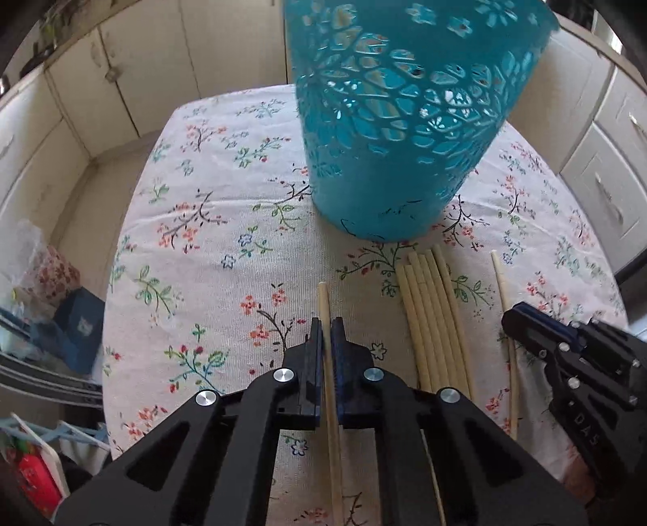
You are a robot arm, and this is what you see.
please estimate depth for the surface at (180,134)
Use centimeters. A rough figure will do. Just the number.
21

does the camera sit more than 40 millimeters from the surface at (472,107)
Yes

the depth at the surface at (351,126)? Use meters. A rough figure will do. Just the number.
0.09

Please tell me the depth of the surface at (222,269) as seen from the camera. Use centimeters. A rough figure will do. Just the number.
14

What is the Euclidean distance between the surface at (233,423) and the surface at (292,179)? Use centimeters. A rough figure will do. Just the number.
17

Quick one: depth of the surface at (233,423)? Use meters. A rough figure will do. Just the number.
0.06

